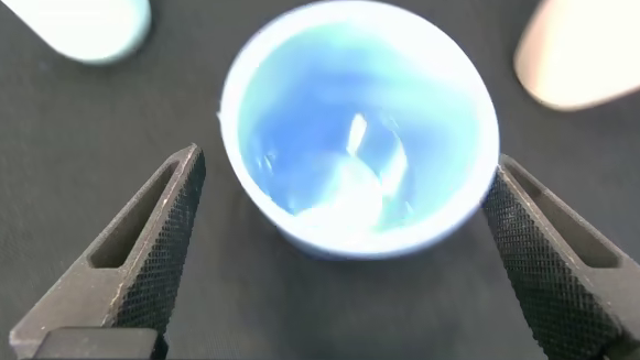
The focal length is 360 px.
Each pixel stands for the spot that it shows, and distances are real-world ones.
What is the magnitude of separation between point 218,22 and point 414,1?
13.0 cm

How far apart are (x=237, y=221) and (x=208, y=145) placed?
1.88 inches

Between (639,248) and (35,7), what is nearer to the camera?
(35,7)

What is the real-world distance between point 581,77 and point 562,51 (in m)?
0.02

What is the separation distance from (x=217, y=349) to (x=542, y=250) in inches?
5.95

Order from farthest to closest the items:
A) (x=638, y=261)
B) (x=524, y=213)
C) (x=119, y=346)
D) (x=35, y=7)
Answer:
(x=638, y=261) → (x=35, y=7) → (x=524, y=213) → (x=119, y=346)

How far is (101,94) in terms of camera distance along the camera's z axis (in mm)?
208

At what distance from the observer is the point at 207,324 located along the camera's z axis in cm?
17.7

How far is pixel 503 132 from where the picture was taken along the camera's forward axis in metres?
0.21

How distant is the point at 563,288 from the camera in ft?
0.26

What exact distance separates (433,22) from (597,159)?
0.13 meters

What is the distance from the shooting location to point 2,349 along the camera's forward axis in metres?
0.17

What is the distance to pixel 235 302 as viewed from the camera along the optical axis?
18.1 cm

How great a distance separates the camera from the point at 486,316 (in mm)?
185

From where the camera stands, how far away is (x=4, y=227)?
7.24 inches

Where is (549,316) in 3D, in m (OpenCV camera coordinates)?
(0.054, 0.032, 0.086)

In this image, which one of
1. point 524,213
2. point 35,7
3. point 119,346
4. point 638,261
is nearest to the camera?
point 119,346

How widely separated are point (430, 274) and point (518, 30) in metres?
0.17

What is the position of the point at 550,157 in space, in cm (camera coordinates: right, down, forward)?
(13.3, -1.3, 21.0)

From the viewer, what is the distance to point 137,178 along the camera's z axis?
195 mm

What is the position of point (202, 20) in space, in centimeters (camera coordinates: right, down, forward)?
(-7.6, -10.3, 22.5)

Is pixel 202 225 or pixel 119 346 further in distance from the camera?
pixel 202 225

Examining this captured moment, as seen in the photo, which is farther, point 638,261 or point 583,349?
point 638,261
